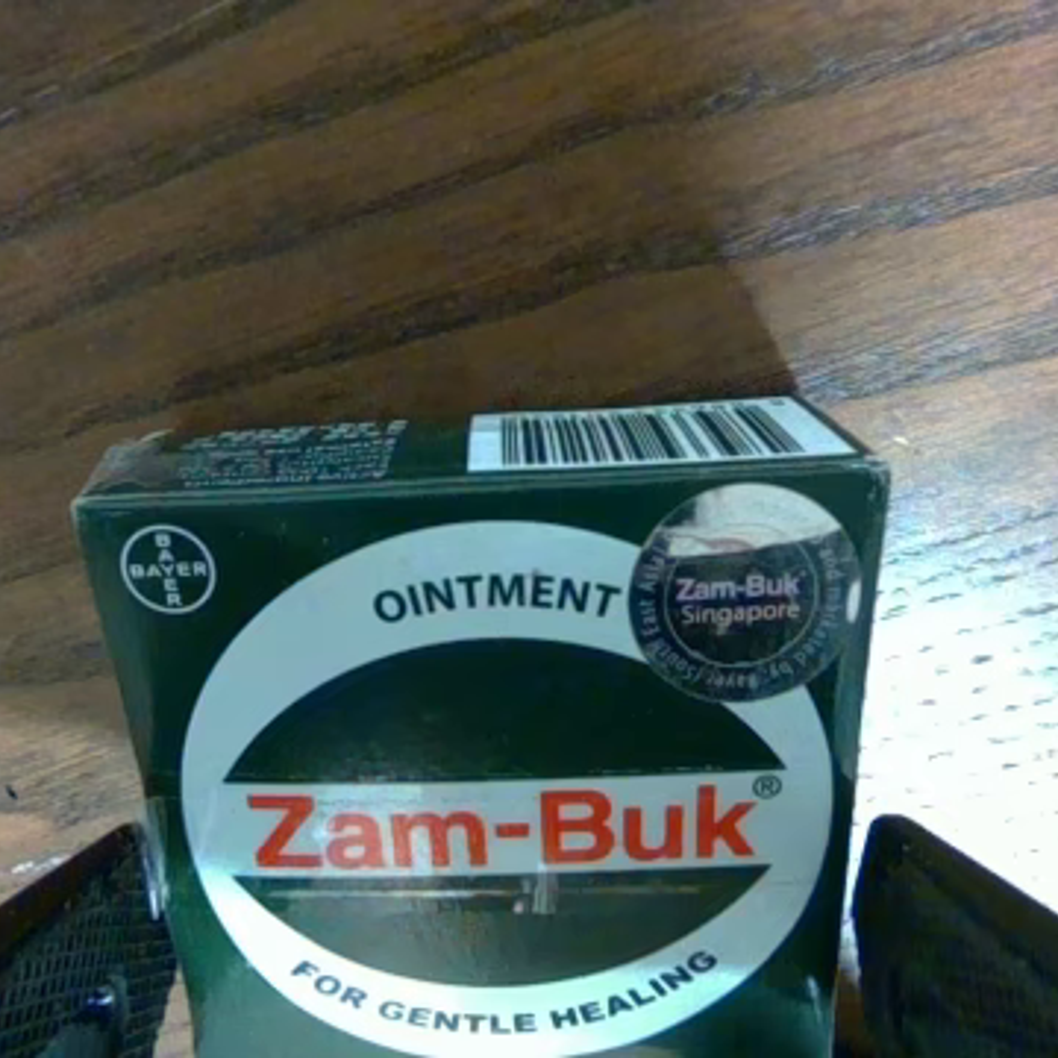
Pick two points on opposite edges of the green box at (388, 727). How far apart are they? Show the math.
Actual size ≈ 6.2 cm
Edge pixels: (127, 727), (859, 727)
Size in the image = 859 - 127 = 732 px
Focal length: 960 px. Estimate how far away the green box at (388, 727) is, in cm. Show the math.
Distance from the camera = focal length * actual size / size in the image = 960 * 6.2 / 732 = 8.1 cm
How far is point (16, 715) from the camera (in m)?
0.110
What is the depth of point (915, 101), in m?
0.085
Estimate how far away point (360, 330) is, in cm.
9.3
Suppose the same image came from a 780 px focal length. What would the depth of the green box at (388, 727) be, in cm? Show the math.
Distance from the camera = focal length * actual size / size in the image = 780 * 6.2 / 732 = 6.6 cm
